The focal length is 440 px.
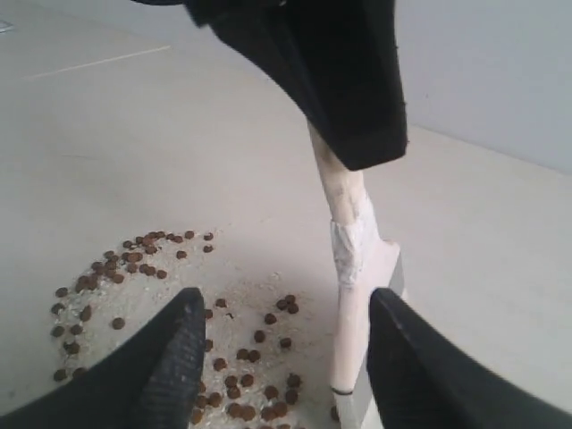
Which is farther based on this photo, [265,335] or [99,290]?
[99,290]

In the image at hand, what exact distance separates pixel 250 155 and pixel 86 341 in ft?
0.918

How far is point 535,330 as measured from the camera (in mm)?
297

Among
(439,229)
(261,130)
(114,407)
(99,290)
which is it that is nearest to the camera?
(114,407)

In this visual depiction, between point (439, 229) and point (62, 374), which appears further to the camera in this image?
point (439, 229)

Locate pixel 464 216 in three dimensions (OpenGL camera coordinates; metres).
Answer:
(0.165, -0.017, -0.408)

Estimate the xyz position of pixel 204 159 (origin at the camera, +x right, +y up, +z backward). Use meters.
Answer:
(-0.093, 0.044, -0.506)

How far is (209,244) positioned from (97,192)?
153 millimetres

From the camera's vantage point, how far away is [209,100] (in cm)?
66.2

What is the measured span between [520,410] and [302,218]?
13.47 inches

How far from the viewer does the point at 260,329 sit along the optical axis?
0.985ft

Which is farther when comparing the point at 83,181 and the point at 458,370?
the point at 83,181

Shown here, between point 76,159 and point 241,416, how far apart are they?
379 mm

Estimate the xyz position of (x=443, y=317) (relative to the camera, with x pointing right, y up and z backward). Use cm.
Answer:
(11.0, -8.3, -30.7)

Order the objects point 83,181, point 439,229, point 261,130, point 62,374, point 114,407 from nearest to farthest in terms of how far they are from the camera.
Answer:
point 114,407
point 62,374
point 439,229
point 83,181
point 261,130

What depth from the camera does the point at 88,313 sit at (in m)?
0.315

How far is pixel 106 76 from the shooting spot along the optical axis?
0.763 m

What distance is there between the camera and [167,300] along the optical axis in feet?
1.056

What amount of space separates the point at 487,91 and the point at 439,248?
0.732 ft

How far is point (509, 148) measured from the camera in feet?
1.644

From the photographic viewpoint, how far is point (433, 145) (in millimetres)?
532

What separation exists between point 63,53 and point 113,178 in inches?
22.04

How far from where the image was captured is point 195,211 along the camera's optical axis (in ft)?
1.376
